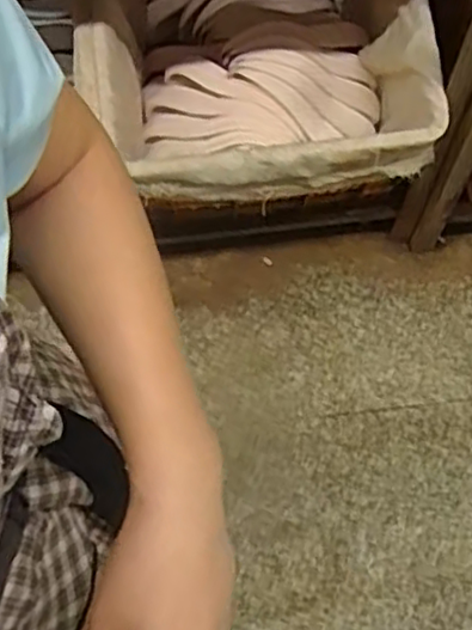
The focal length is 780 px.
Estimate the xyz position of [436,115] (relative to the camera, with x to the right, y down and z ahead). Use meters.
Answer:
(0.273, -0.272, 1.028)

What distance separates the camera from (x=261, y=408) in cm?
143.3

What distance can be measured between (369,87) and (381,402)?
55.7 cm

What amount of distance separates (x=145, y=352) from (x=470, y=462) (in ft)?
3.644

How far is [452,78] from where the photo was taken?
3.597 ft

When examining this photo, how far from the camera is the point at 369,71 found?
4.223 feet

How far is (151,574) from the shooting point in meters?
0.381

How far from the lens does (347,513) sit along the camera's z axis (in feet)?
4.434

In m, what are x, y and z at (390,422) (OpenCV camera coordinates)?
(0.274, 0.185, 1.402)

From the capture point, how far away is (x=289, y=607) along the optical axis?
1.303 meters

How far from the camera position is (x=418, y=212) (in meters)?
1.384

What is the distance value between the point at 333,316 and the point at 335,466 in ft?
0.906

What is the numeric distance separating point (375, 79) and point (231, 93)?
0.250 m

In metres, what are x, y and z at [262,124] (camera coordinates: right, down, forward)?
(0.044, -0.312, 1.243)

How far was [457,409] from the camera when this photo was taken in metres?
1.408

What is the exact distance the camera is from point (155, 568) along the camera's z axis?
0.380m

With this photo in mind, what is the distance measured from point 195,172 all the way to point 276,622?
732 mm

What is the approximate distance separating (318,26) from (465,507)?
858mm
